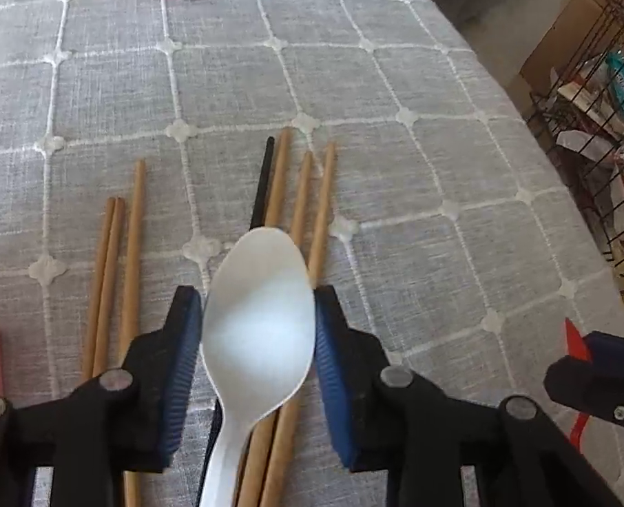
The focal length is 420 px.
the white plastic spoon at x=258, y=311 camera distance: 124 mm
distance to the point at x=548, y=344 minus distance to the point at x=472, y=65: -90 mm
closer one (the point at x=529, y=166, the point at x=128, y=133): the point at x=128, y=133
